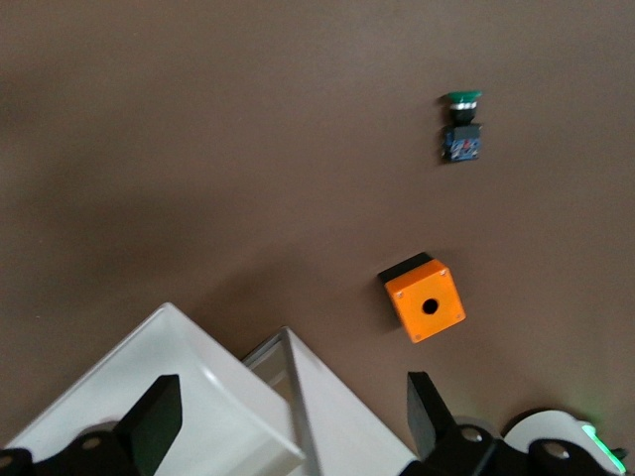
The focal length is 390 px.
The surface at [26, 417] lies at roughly 49.3 centimeters from the camera.
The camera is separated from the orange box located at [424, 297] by 45.7 centimeters.
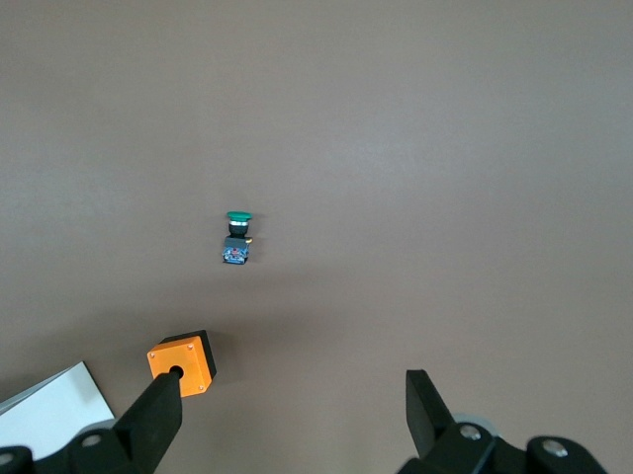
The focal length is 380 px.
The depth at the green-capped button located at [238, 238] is 58.8 centimeters.
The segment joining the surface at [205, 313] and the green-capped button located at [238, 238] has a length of 13.9 centimeters.
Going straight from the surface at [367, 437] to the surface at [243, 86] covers 60.1 centimeters.
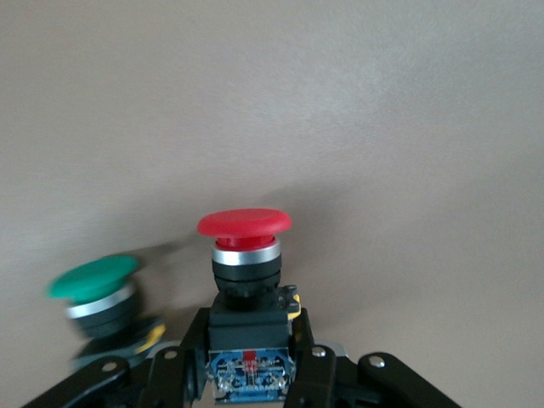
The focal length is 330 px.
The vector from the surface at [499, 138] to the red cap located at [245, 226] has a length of 13.7 centimeters.
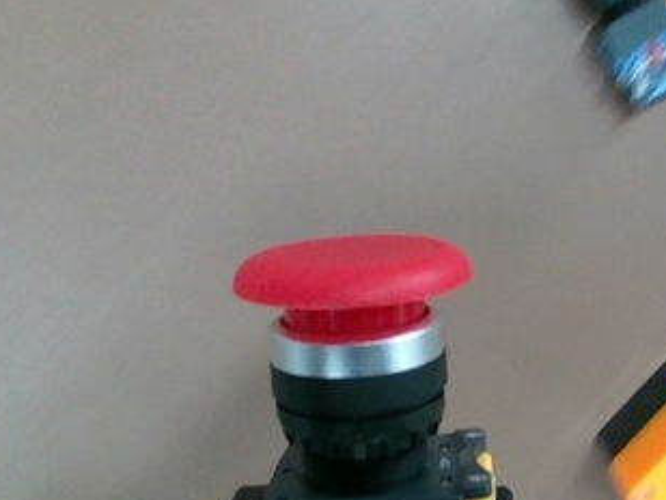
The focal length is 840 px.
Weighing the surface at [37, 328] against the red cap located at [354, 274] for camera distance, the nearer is the red cap located at [354, 274].
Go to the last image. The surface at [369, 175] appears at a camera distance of 39.8 centimeters.
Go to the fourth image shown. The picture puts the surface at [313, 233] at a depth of 40.7 centimeters.
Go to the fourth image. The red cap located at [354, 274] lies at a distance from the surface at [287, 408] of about 2.4 centimeters.
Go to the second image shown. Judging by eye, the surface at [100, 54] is 58.0 centimeters from the camera.
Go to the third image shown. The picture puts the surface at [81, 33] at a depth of 15.8 centimeters.
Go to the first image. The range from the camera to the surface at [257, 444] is 36.1 centimeters.
